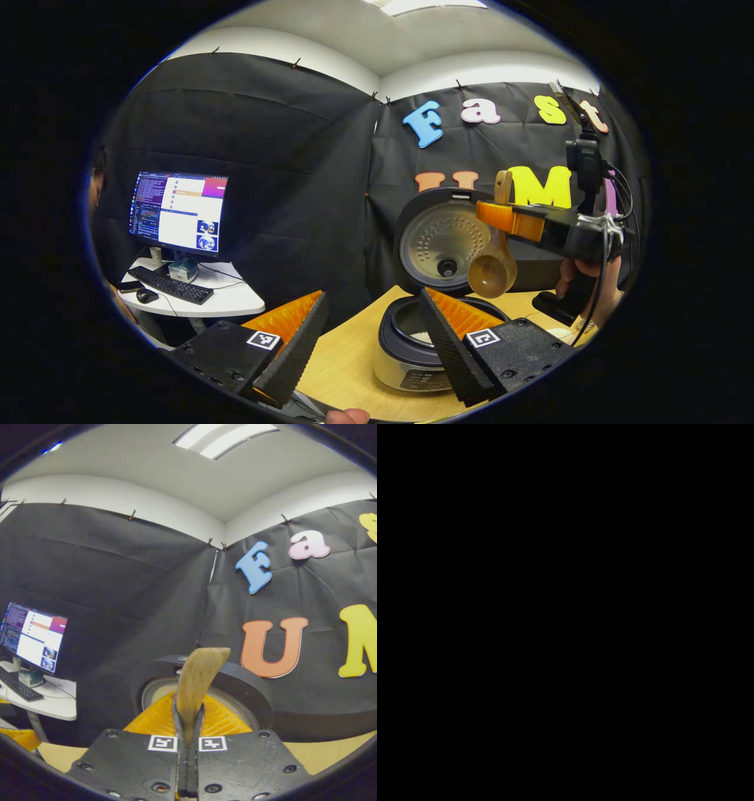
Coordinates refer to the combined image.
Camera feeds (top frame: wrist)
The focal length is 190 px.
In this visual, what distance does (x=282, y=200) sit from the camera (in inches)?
31.24

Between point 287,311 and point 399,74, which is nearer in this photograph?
point 287,311

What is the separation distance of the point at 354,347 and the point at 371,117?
1.353 metres

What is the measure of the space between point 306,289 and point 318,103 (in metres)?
1.127

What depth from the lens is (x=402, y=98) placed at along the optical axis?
116.9cm

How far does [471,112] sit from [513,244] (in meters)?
0.809

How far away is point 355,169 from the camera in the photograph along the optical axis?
102.9 centimetres

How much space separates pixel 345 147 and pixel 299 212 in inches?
18.88

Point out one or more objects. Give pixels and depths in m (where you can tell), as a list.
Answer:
- white side desk (228,299): 0.356 m
- wooden spoon (494,272)
- rice cooker (412,348): 0.167 m

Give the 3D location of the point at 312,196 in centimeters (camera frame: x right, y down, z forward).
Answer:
(-30.8, -10.5, 88.0)

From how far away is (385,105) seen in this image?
1.172 meters

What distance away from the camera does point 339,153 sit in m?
0.958

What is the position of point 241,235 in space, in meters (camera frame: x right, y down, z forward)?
(-0.588, 0.106, 0.663)

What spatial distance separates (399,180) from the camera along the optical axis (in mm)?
1021

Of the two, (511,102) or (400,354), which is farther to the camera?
(511,102)

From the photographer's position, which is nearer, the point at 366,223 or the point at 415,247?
the point at 415,247

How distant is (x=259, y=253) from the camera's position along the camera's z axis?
72.4 centimetres

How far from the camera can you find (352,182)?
101.8 cm
